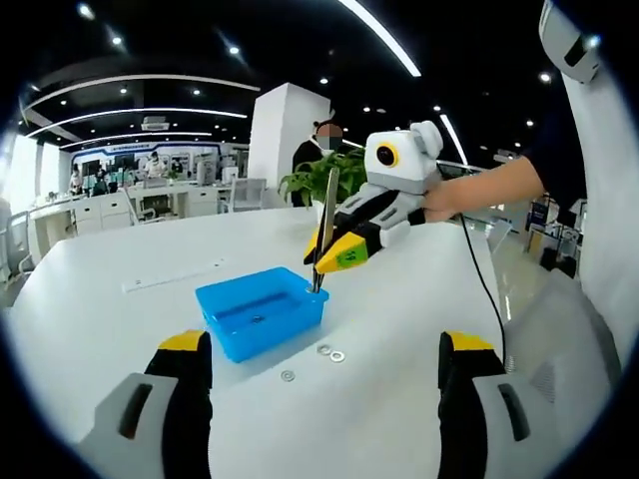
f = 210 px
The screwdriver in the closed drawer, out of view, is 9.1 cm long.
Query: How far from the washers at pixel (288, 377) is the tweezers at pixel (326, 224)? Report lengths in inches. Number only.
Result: 7.1
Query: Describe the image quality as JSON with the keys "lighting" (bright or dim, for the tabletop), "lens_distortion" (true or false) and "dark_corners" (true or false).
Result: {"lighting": "bright", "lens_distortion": true, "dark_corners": true}
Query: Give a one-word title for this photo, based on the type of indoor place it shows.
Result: Workspace
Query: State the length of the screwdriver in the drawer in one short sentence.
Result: The screwdriver in the drawer is 9.1 cm long.
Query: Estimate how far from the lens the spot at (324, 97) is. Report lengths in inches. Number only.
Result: 130.8
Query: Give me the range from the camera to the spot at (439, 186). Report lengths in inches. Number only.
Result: 8.9
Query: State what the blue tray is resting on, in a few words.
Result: On the white table
